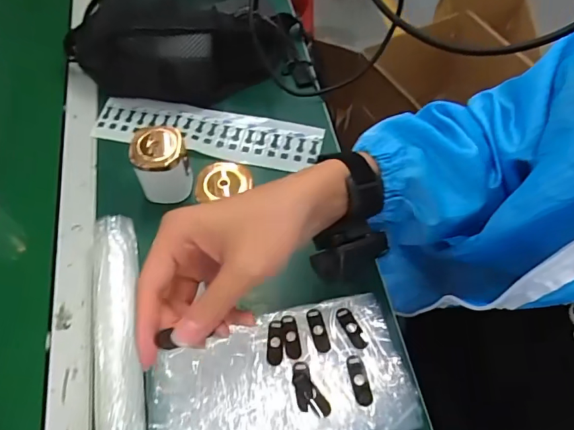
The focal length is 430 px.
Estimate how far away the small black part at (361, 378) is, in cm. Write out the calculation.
Endpoints: (352, 355), (367, 407)
Actual size ≈ 4.5 cm
Size in the image = sqrt((367 - 352)^2 + (407 - 355)^2) = 54 px
Distance = focal length * actual size / size in the image = 430 * 4.5 / 54 = 35.8 cm
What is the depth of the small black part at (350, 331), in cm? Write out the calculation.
Endpoints: (339, 309), (364, 349)
Actual size ≈ 4.2 cm
Size in the image = sqrt((364 - 339)^2 + (349 - 309)^2) = 47 px
Distance = focal length * actual size / size in the image = 430 * 4.2 / 47 = 38.4 cm
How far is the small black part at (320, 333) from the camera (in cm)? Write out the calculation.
Endpoints: (312, 309), (325, 353)
Actual size ≈ 4.1 cm
Size in the image = sqrt((325 - 312)^2 + (353 - 309)^2) = 46 px
Distance = focal length * actual size / size in the image = 430 * 4.1 / 46 = 38.3 cm
